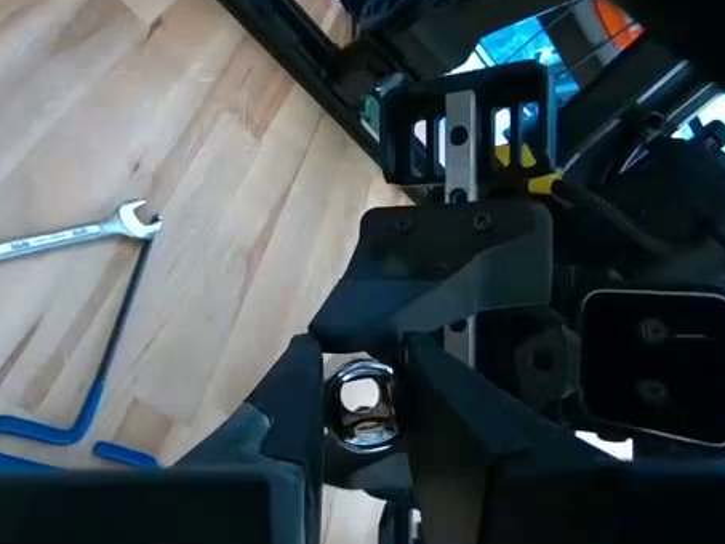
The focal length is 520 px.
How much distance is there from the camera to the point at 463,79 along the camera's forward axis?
0.17 metres

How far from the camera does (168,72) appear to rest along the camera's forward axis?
40.5 cm

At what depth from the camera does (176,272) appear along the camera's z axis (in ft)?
1.15

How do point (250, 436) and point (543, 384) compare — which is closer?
point (250, 436)

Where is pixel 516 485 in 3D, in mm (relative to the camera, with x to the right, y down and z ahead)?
(16, 22, 55)

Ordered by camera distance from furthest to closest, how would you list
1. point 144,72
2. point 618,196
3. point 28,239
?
point 144,72 → point 28,239 → point 618,196

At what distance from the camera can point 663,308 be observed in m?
0.16

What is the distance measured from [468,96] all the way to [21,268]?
0.838ft

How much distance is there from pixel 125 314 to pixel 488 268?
0.25 m

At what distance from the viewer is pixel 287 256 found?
440mm

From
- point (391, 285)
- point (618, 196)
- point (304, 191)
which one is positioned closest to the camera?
point (391, 285)

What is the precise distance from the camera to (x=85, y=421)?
274mm

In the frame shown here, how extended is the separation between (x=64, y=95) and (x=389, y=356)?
33.1cm

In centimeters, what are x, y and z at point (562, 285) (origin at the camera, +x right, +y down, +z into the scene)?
(6.7, 0.5, 18.3)

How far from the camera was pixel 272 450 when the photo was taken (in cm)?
6.1

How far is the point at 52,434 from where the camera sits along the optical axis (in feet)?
0.85

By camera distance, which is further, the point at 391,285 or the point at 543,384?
the point at 543,384

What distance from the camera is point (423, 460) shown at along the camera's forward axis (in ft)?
0.28

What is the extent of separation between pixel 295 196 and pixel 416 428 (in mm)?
402

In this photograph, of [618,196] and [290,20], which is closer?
[618,196]

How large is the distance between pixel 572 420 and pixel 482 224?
7.3cm

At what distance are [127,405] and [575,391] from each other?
246mm

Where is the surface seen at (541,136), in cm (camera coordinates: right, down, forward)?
(5.5, -4.2, 16.7)
